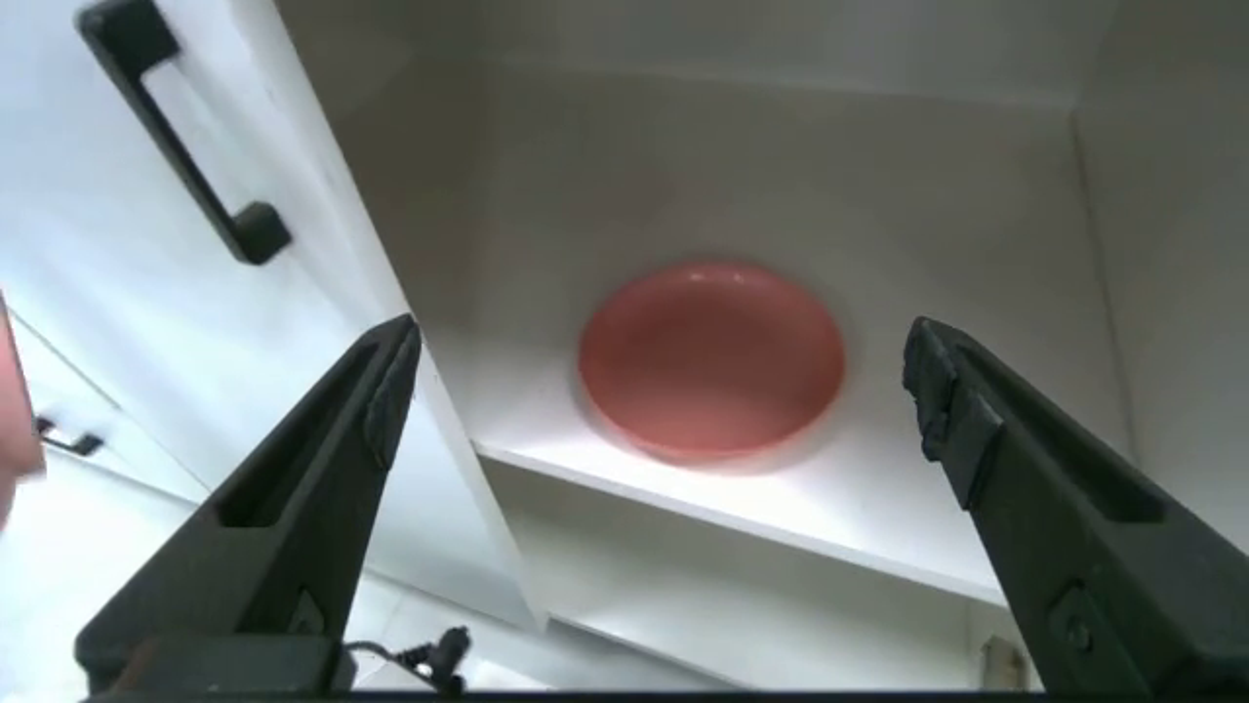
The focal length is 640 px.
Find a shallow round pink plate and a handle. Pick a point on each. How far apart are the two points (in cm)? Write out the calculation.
Shallow round pink plate: pixel (713, 354), depth ≈ 39.9 cm
Handle: pixel (145, 47), depth ≈ 19.1 cm
Difference in the image plane ≈ 22.1 cm
Depth difference = 39.9 - 19.1 = 20.8 cm
Distance = √(difference in the image plane² + depth difference²) = √(22.1² + 20.8²) = 30.3 cm
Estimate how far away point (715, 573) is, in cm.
58.7
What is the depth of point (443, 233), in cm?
50.7
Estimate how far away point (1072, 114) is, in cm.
52.7
